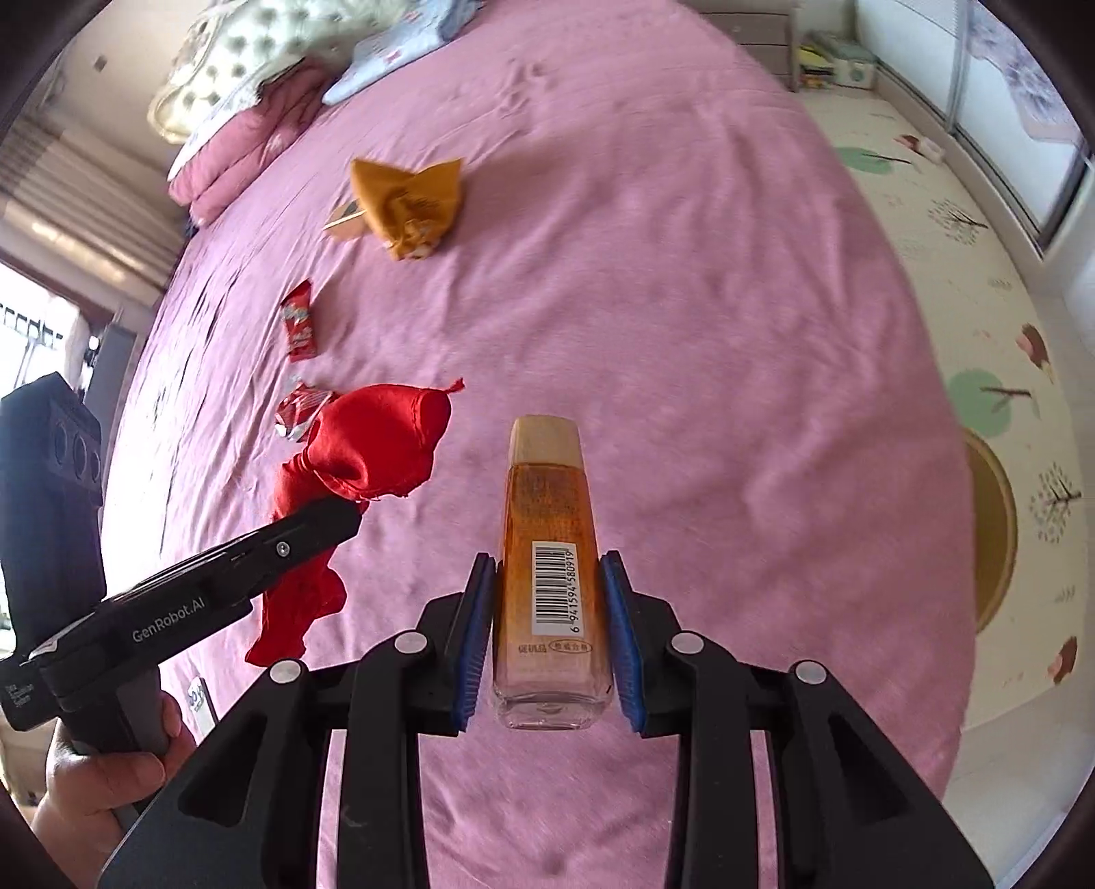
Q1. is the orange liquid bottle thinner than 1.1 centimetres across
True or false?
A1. false

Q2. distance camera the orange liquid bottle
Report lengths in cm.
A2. The depth is 8.9 centimetres.

